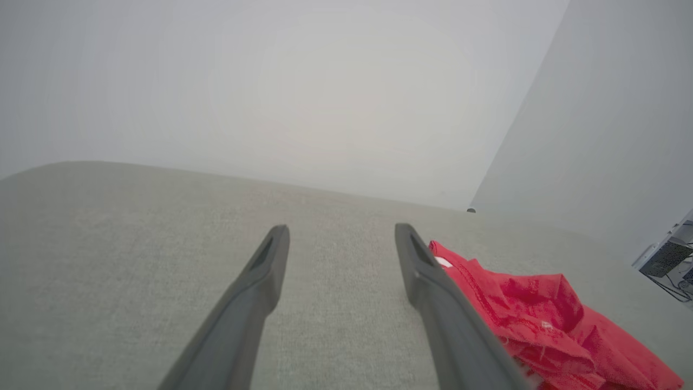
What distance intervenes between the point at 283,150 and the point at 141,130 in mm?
306

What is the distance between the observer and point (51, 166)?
38.0 cm

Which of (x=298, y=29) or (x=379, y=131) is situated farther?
(x=379, y=131)

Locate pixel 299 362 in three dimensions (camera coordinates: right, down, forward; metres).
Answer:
(-0.035, 0.129, 0.194)

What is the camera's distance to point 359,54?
0.551 m

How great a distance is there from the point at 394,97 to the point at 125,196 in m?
0.521

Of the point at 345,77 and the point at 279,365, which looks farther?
the point at 345,77

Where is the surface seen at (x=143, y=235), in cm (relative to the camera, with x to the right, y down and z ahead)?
(-20.8, 5.0, 26.8)

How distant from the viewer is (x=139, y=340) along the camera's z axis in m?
0.181

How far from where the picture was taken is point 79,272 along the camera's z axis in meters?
0.215

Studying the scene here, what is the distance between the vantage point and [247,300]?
0.237ft

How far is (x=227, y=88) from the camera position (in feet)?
1.802

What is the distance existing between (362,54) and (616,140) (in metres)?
0.846

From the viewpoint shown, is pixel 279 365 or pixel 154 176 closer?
pixel 279 365

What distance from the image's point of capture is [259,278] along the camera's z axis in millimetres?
80

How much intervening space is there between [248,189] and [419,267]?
36.1 cm

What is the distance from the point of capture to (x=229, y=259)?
0.261m
